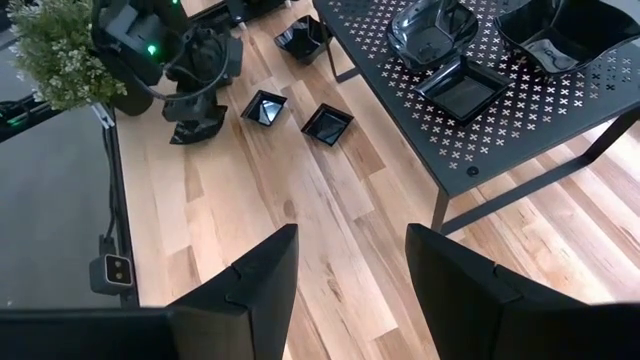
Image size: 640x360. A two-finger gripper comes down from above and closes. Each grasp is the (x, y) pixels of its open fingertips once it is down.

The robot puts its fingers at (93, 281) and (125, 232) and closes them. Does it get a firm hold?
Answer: Yes

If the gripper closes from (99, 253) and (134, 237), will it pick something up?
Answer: Yes

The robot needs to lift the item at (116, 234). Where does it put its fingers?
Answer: [[94, 298], [138, 275]]

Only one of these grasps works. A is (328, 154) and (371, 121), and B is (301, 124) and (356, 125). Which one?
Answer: B

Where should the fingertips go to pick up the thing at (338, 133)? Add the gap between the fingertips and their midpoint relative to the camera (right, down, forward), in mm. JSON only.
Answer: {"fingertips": [[307, 117], [349, 137]], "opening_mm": 84, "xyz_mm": [2, -84, 518]}

